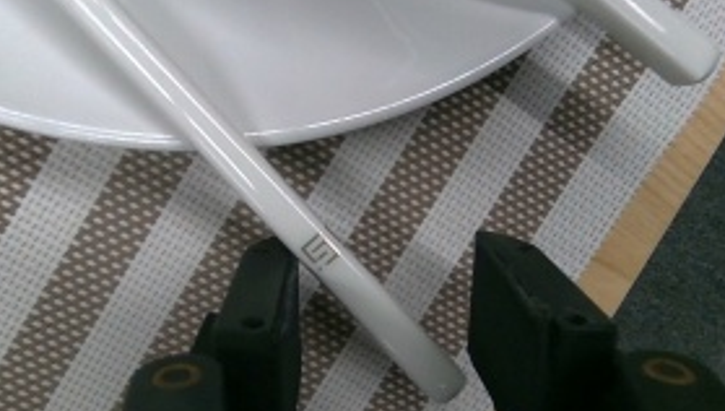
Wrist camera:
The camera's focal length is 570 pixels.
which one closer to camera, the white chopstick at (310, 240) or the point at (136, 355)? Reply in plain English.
I'd say the white chopstick at (310, 240).
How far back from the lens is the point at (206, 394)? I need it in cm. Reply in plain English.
Maybe 6.0 centimeters.
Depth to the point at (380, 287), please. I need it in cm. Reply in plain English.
8.3 centimeters from the camera.
